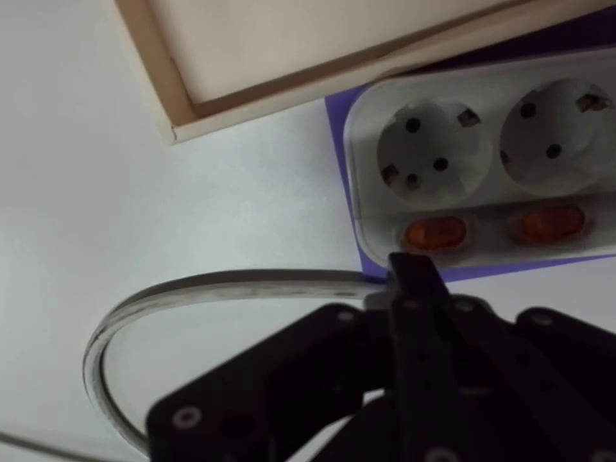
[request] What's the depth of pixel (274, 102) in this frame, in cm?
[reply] ~17.7 cm
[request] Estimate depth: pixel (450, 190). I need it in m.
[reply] ~0.174 m
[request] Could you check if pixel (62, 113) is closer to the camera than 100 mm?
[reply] No
